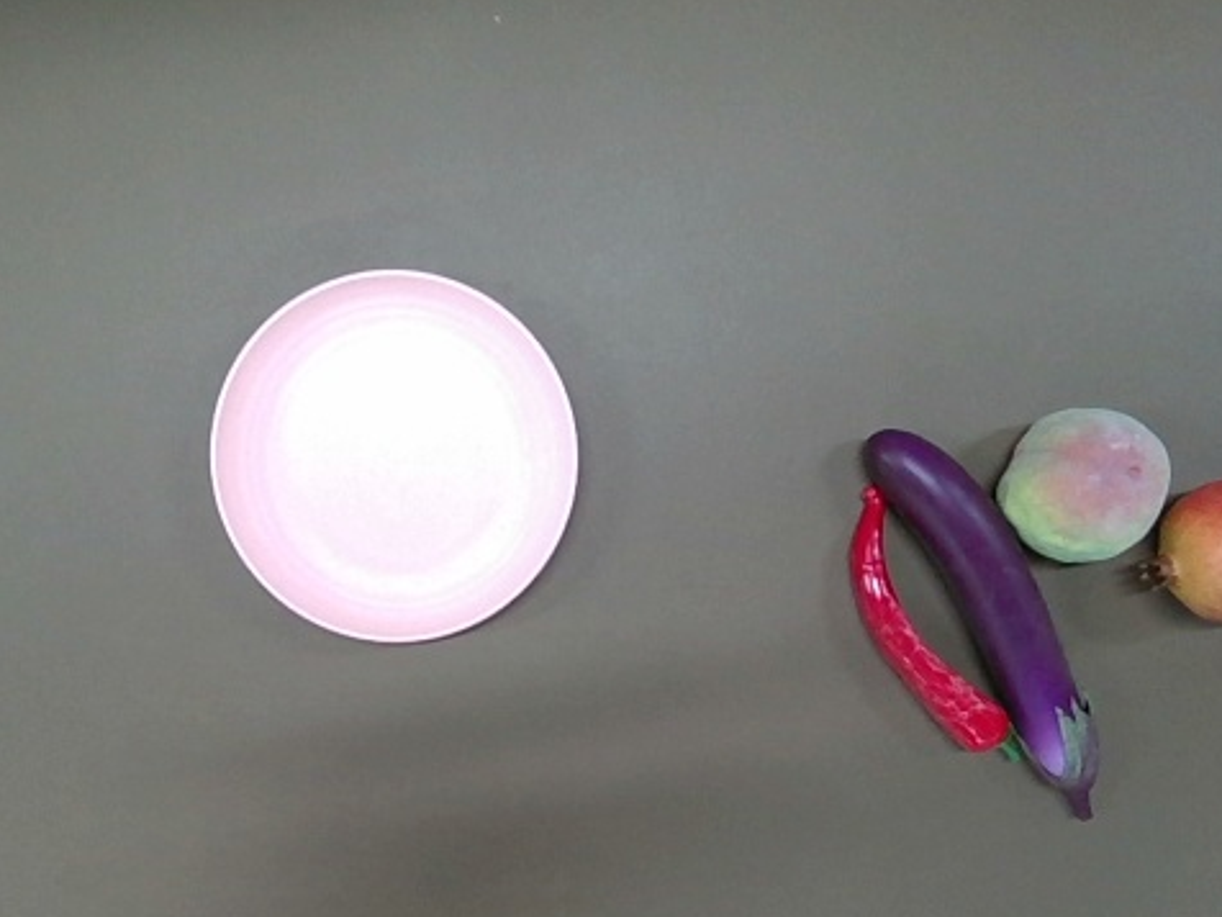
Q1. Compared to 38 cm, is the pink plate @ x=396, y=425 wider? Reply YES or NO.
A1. NO

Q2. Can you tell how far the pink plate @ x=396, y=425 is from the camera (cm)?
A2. 54.4 cm

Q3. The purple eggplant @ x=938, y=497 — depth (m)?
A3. 0.516 m

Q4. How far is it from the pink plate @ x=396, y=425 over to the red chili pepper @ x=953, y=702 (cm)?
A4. 34.0 cm

